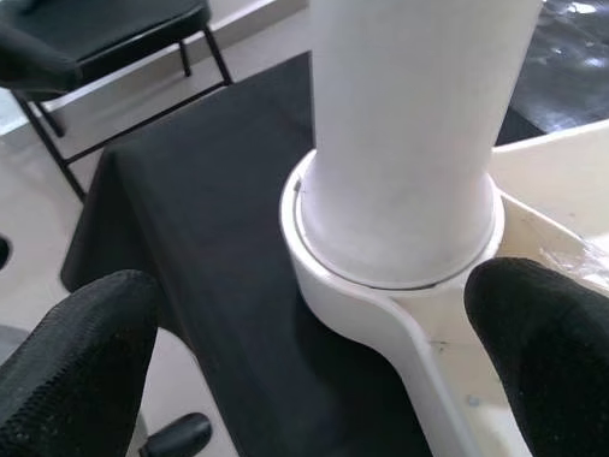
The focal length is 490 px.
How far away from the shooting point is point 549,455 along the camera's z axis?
77 mm

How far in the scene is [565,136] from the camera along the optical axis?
20.1cm

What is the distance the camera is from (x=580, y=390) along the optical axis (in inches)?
2.79

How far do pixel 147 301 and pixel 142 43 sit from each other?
913 mm

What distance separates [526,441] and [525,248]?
0.359 feet

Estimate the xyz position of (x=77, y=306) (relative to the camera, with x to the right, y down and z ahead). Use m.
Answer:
(-0.036, 0.012, 0.076)

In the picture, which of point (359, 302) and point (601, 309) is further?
point (359, 302)

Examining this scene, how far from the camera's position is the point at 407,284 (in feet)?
0.518

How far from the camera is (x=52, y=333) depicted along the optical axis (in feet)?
0.226

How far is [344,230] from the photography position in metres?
0.153

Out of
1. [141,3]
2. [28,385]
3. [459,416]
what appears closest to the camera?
[28,385]

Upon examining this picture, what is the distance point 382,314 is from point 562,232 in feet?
0.246

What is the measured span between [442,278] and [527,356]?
7.6 cm

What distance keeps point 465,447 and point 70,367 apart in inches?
4.22

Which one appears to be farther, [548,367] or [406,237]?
[406,237]

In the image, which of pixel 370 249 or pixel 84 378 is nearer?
pixel 84 378

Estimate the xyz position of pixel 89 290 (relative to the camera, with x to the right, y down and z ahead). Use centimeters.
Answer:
(-3.7, 1.1, 8.1)

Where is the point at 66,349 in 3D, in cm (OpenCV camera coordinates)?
(-3.3, 1.7, 6.6)

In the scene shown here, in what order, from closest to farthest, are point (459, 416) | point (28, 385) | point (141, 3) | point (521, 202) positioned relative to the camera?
point (28, 385) → point (459, 416) → point (521, 202) → point (141, 3)

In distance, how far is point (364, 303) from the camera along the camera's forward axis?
0.156m

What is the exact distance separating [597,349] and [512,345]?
0.060 feet

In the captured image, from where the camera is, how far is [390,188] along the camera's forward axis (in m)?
0.135

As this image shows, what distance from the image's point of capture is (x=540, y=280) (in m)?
0.086
